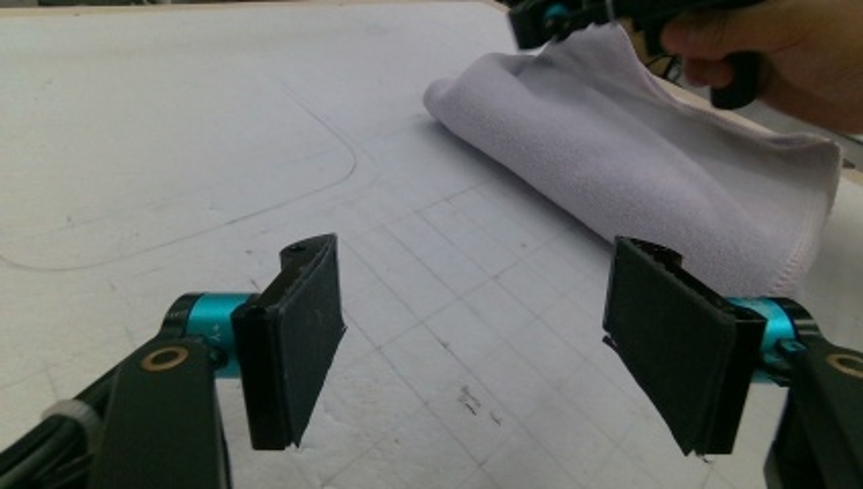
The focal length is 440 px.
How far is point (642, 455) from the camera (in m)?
0.137
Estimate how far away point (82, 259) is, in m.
0.149
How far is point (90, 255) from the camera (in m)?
0.150
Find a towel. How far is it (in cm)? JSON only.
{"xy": [670, 176], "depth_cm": 20.6}
